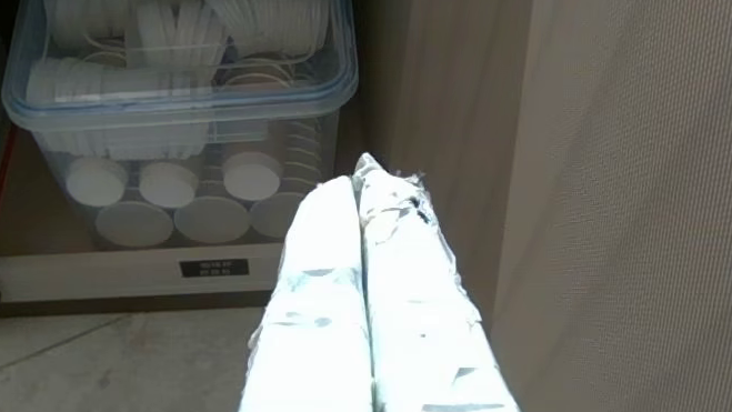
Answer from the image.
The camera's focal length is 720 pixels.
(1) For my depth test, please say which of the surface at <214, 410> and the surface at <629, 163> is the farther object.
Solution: The surface at <214, 410>
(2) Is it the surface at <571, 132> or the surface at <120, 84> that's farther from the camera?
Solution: The surface at <120, 84>
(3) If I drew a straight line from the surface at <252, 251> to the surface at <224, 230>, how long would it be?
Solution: 4.3 cm
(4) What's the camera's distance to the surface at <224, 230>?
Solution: 74.7 cm
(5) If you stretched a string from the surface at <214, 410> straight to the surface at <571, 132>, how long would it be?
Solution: 56.8 cm
